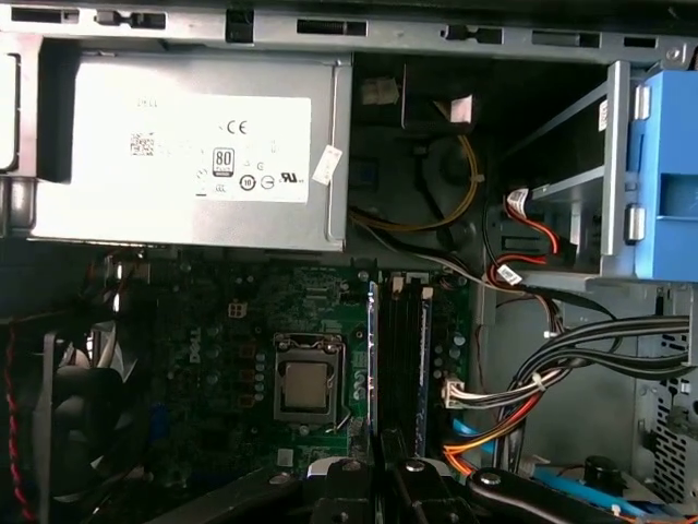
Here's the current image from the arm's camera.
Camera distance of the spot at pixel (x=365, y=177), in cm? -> 32.8cm.
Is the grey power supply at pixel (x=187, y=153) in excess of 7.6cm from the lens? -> Yes.
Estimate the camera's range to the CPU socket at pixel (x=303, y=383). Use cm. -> 31.5cm.
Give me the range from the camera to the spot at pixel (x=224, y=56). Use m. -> 0.175m.
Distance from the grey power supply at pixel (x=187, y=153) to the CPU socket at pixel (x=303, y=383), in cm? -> 19.3cm.
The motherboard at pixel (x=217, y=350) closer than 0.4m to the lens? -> Yes.
